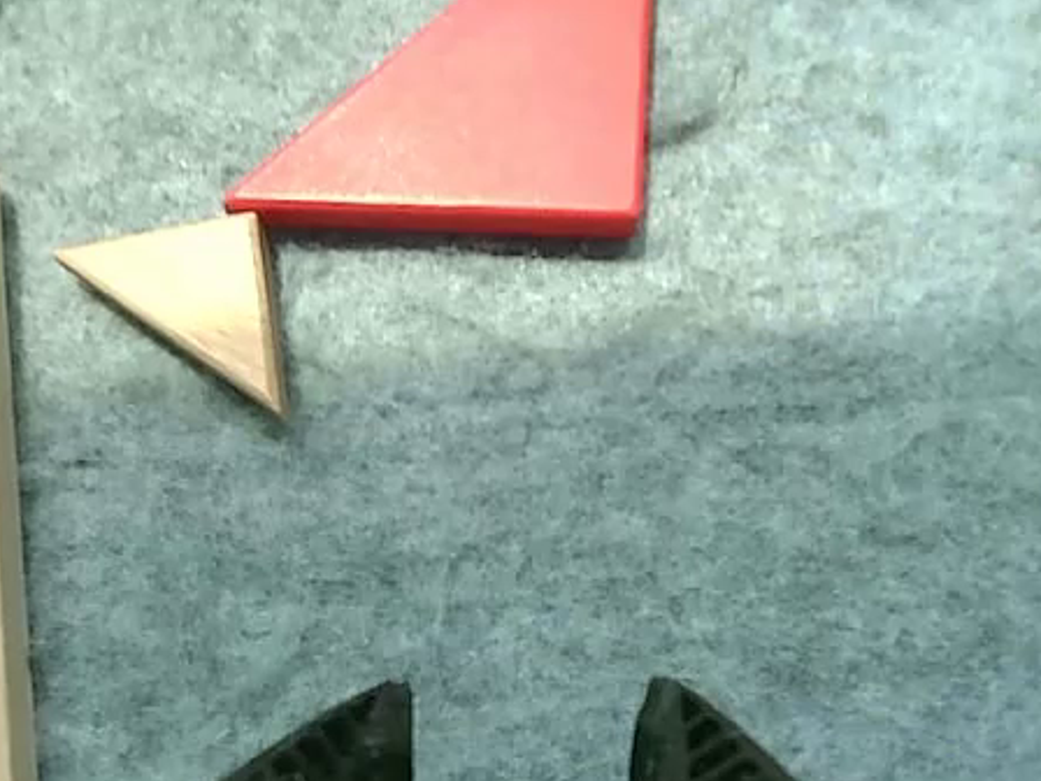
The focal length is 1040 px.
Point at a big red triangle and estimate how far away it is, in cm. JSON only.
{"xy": [496, 110], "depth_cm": 17.1}
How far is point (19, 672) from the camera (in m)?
0.166
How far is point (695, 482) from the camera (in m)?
0.169
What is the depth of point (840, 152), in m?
0.177
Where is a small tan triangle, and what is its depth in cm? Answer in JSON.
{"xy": [198, 291], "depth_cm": 16.8}
